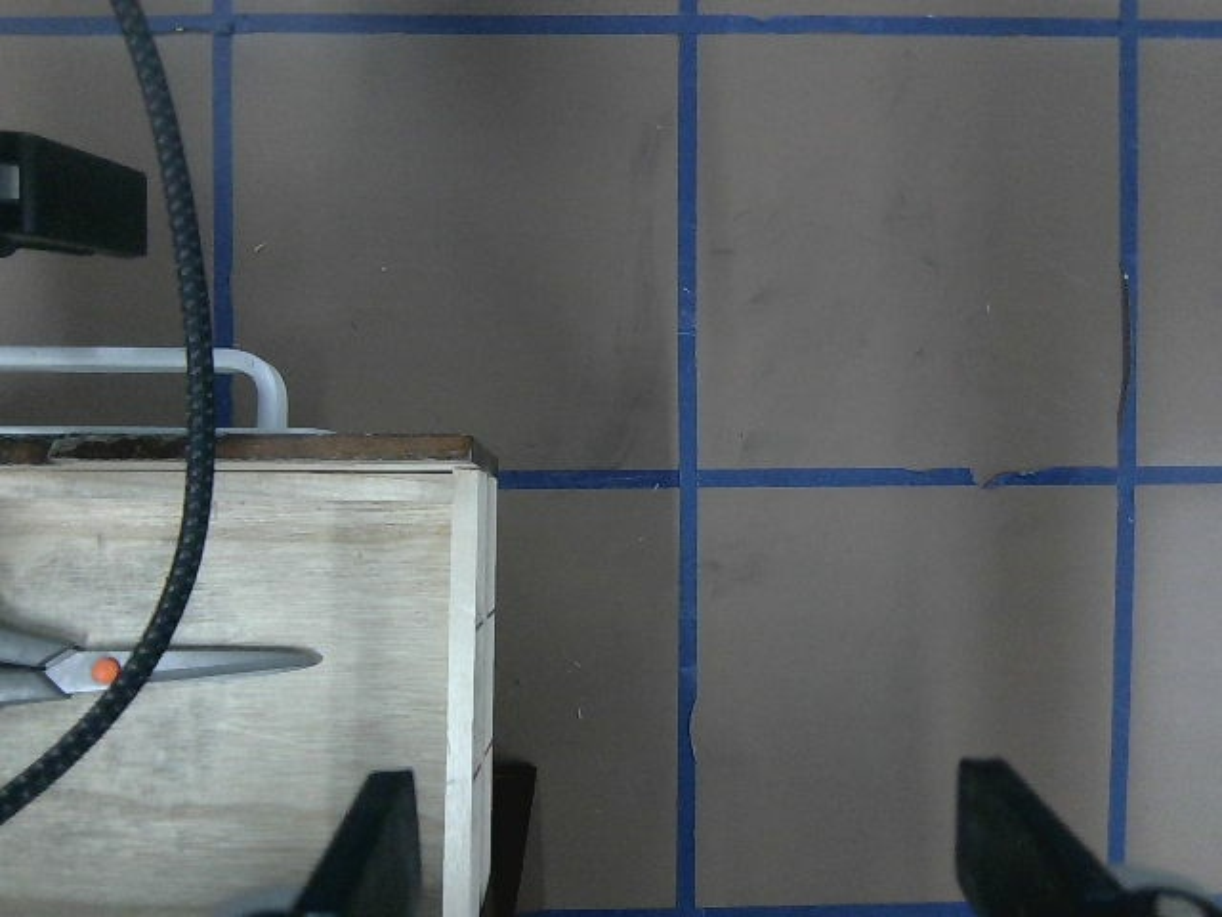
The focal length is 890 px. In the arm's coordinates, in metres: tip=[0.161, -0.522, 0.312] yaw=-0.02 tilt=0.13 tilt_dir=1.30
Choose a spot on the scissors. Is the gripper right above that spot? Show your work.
Scissors: pixel (41, 667)
Going straight down, the gripper lands at: (624, 583)
Offset right in the image: about -0.233 m
Offset up in the image: about -0.014 m
Image right, in the arm's axes = (cos(yaw), sin(yaw)) = (cos(-0.02), sin(-0.02)) = (1.000, -0.020)
Image up, in the arm's axes = (-sin(yaw), cos(yaw)) = (0.020, 1.000)
Move = offset right * image right + offset up * image up = -0.233 * (1.000, -0.020) + (-0.014) * (0.020, 1.000) = (-0.233, -0.009) m
New position = tip + move = (0.161, -0.522) + (-0.233, -0.009) = (-0.072, -0.531) m
Distance to move = sqrt((-0.233)^2 + (-0.009)^2) = 0.233 m
Lined up (within 0.02 m)? 0.233 >= 0.02, so no
